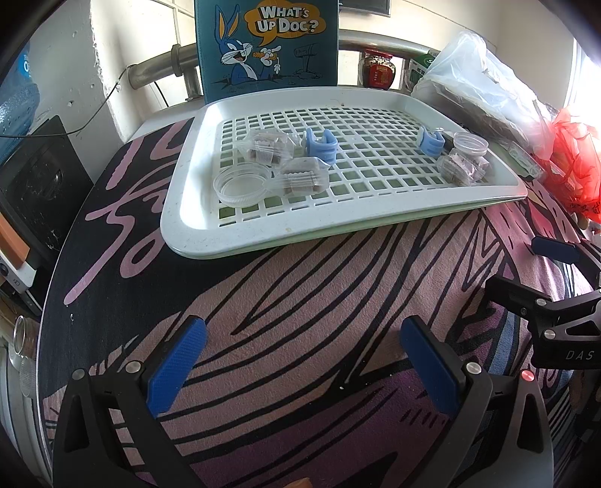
<question>Tell me the distance from the viewpoint to the blue clip seen at 319,144. Give it in centimeters. A rough figure will do.</question>
<answer>16 cm</answer>
<question>What depth does the camera see the surface at 250,247 at (centimeters)? A rough figure will do.</question>
<answer>10 cm</answer>
<question>How far back from the lens is the white slotted tray seen at 187,233 (centimeters)? A rough figure will do.</question>
<answer>10 cm</answer>
<question>The surface at 363,271 closer than the surface at 293,116? True or false?</question>
<answer>true</answer>
<question>Tell me how much more distant the surface at 336,66 is than the patterned cloth seen at 300,300. Give it in centimeters. A rough figure will do.</question>
<answer>21 cm</answer>
<question>20 cm — is the surface at 248,214 closer than that to the camera? True or false?</question>
<answer>true</answer>
<question>Depth of the surface at 292,322 from the viewer (centimeters)? A rough figure will do.</question>
<answer>11 cm</answer>
